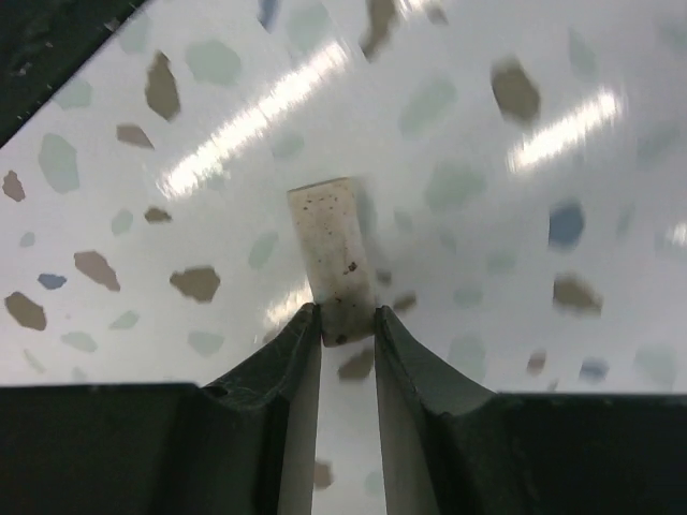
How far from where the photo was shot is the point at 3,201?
159 millimetres

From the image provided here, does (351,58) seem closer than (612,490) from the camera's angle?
No

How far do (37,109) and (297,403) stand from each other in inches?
5.59

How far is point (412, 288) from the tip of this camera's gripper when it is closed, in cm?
2.5

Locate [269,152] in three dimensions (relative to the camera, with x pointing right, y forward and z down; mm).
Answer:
(-28, 142, -37)

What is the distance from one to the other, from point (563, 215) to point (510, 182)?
0.020 m

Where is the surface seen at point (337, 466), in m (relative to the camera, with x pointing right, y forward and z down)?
(-0.006, 0.179, 0.086)

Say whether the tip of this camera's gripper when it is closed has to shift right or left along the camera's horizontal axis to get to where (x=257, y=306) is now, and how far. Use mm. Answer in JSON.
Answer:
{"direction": "left", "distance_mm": 35}

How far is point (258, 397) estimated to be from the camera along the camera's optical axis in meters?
0.071

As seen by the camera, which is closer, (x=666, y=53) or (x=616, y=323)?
(x=666, y=53)

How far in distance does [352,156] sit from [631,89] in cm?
8.6

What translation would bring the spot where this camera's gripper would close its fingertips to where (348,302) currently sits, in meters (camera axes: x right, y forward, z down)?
(0.000, -0.007, -0.005)

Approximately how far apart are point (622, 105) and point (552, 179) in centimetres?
2.8

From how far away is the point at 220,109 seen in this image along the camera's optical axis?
0.139 metres

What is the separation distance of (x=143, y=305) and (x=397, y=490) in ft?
0.408

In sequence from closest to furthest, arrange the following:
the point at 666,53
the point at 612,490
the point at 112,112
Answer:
1. the point at 612,490
2. the point at 666,53
3. the point at 112,112

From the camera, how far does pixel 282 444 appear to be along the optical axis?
7.0 centimetres

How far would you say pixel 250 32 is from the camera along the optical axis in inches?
5.16

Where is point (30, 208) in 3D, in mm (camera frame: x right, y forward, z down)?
(-122, 158, -21)

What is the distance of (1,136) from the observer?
0.491ft

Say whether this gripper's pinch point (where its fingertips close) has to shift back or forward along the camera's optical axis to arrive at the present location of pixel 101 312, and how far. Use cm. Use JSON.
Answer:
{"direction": "forward", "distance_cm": 1.9}

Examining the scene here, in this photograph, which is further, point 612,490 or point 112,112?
point 112,112

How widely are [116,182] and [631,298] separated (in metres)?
0.185

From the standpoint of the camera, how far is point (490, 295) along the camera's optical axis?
14.8 centimetres

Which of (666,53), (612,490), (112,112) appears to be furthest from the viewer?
(112,112)

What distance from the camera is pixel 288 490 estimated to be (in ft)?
0.249

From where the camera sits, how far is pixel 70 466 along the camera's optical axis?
0.101 feet
